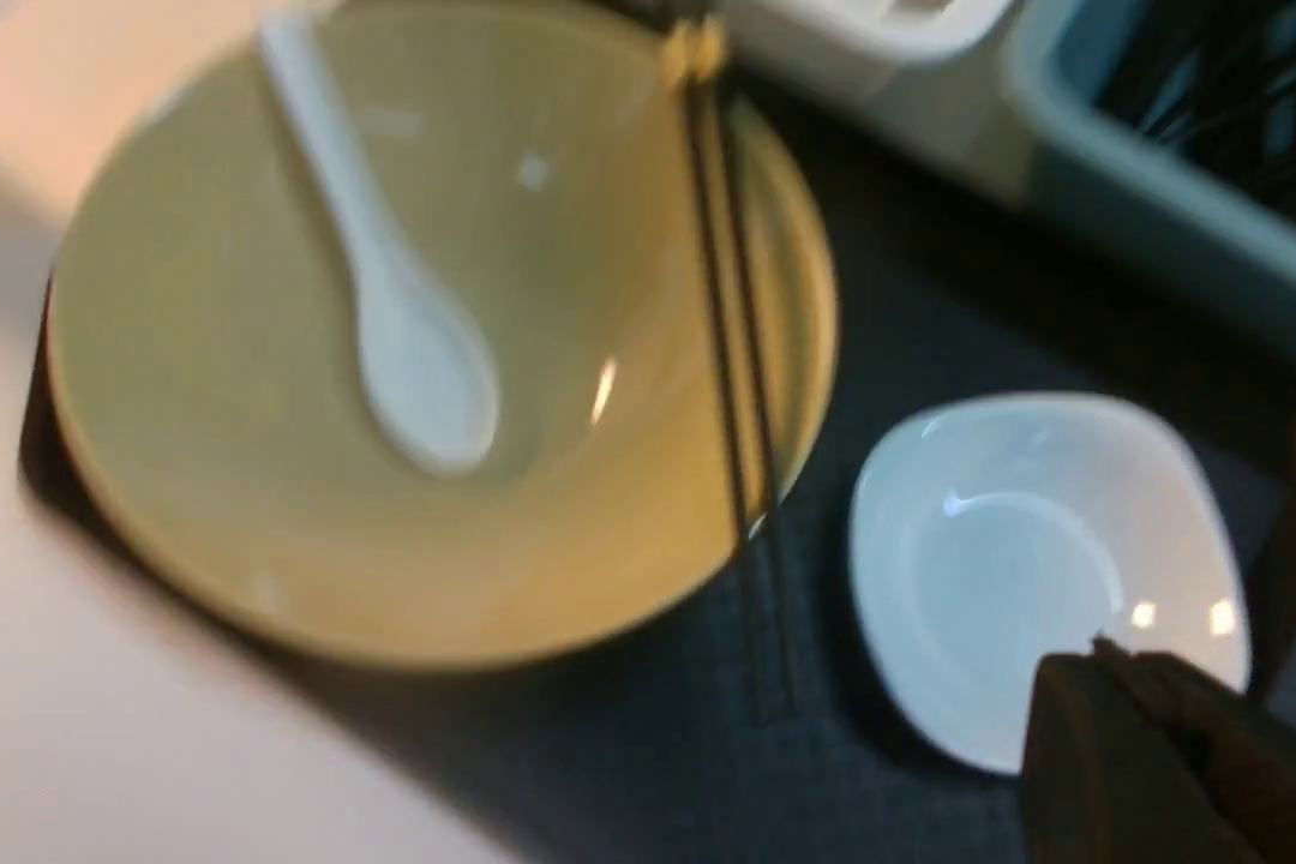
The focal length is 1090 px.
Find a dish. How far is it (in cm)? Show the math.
Location: (1002, 564)
Opposite edges: (863, 632), (1213, 503)
Size in the image = √((1213 − 863)² + (632 − 503)²) = 373 px
Actual size ≈ 12.9 cm
Depth = focal length × actual size ÷ size in the image = 1090 × 12.9 ÷ 373 = 37.7 cm
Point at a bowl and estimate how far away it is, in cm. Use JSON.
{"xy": [222, 480], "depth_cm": 34.4}
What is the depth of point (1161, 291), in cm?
41.7
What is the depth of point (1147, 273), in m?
0.407
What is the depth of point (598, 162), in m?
0.365
